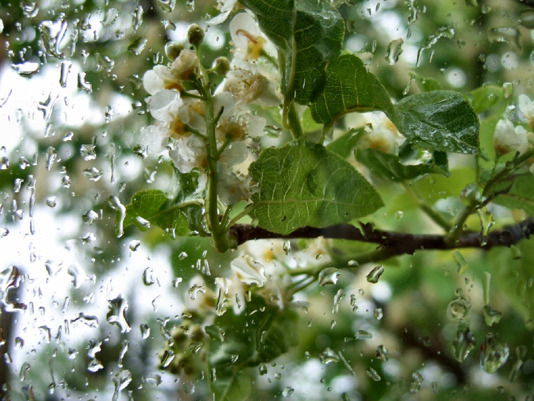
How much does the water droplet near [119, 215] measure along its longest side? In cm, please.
1cm

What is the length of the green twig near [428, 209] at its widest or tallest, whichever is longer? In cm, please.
2cm

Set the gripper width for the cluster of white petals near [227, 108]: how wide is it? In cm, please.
3cm

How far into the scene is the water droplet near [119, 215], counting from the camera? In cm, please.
18cm

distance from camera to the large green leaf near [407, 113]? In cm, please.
16cm

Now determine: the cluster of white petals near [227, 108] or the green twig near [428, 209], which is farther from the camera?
the green twig

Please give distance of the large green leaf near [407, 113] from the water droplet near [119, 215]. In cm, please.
8cm

